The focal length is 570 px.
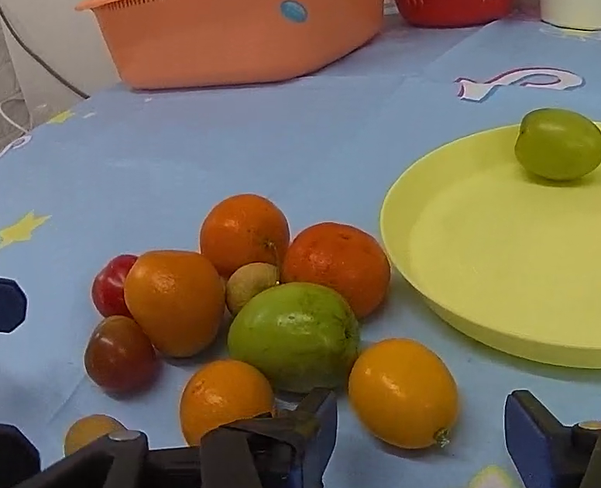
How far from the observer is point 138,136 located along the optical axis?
485 mm

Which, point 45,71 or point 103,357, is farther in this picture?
point 45,71

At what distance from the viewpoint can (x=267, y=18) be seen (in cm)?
47.8

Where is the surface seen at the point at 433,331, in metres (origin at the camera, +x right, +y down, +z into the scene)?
(0.049, 0.033, 0.210)

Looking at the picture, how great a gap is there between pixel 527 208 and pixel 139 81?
1.577 ft

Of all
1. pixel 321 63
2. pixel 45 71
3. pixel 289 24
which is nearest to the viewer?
pixel 289 24

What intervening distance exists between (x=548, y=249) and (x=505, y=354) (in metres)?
0.065

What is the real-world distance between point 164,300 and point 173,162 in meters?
0.223

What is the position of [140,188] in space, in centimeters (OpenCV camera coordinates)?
(-11.0, -3.7, 38.5)

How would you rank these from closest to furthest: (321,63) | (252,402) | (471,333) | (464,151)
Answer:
(252,402) → (471,333) → (464,151) → (321,63)

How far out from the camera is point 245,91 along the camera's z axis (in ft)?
1.743

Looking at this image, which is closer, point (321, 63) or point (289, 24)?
point (289, 24)

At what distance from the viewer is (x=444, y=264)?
0.240 m

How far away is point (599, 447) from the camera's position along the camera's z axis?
81 millimetres

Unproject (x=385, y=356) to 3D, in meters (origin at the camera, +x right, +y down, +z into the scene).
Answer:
(0.024, 0.032, 0.163)

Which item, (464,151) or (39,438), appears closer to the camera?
(39,438)

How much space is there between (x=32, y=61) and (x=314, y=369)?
104.2 cm

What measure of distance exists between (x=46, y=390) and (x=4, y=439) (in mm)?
144

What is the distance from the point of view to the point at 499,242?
24.5cm

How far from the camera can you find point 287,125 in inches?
16.81

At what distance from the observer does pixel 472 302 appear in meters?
0.215

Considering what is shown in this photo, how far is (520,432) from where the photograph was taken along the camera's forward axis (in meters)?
0.112

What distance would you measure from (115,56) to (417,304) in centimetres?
50.9
